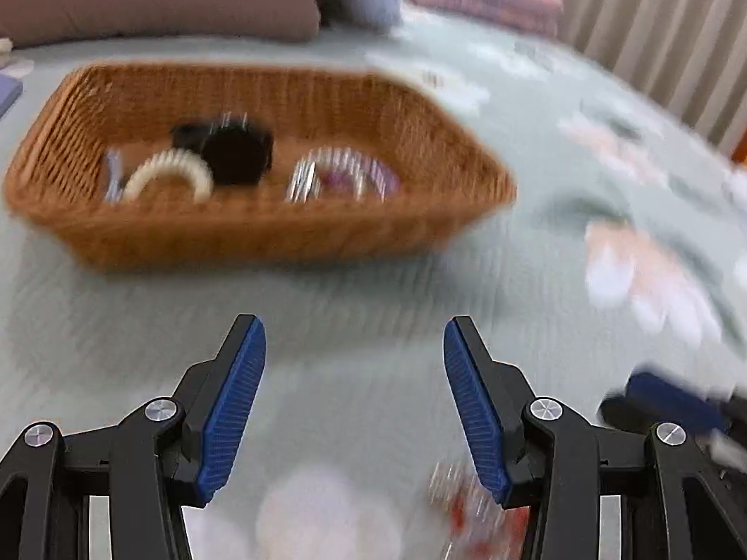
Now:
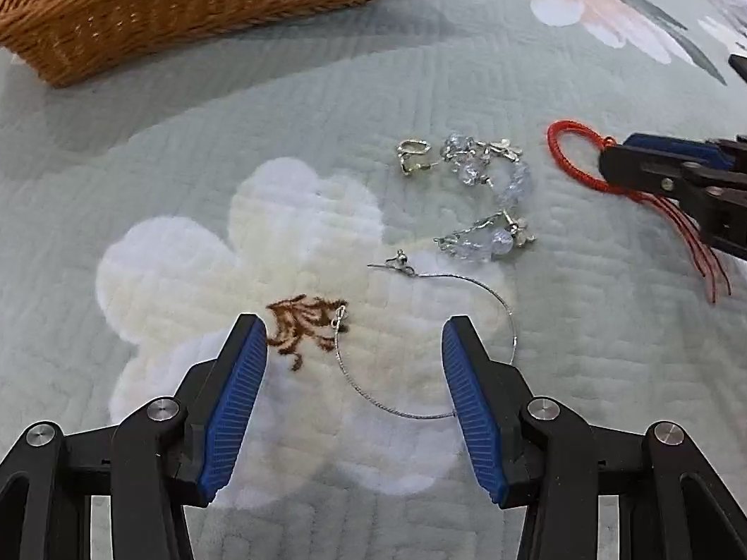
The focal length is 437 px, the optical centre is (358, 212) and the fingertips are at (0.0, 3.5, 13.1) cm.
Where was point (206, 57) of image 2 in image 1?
[252, 299]
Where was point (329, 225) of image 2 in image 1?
[351, 555]
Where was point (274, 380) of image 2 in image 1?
out of view
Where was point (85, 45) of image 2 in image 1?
[125, 247]
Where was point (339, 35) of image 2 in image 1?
[396, 304]
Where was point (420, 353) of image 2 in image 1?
out of view
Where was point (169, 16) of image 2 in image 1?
[220, 246]
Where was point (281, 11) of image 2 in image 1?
[340, 258]
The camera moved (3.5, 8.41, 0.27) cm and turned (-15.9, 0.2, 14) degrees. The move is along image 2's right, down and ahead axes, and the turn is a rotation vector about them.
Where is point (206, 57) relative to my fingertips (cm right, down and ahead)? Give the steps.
In image 1: (252, 299)
Lens distortion: too large to triangulate
Depth ≈ 22.7 cm
Right of the camera ≈ -8.7 cm
Down from the camera ≈ -8.8 cm
From the fingertips = (right, down, depth) - fingertips = (-8.7, -8.8, 22.7) - (0.0, 3.5, 13.1) = (-8.7, -12.3, 9.6) cm
Would closing now pinch that exact spot? no
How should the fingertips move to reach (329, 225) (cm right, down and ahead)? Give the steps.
In image 1: (351, 555)
Lens distortion: too large to triangulate
Depth ≈ 16.2 cm
Right of the camera = (x - centre x) · depth / focal length = (329 - 358) · 16.2 / 437 = -1.1 cm
Down from the camera = (y - centre y) · depth / focal length = (225 - 212) · 16.2 / 437 = 0.5 cm
From the fingertips = (right, down, depth) - fingertips = (-1.1, 0.5, 16.2) - (0.0, 3.5, 13.1) = (-1.1, -3.0, 3.1) cm
Would closing now pinch that exact spot? no
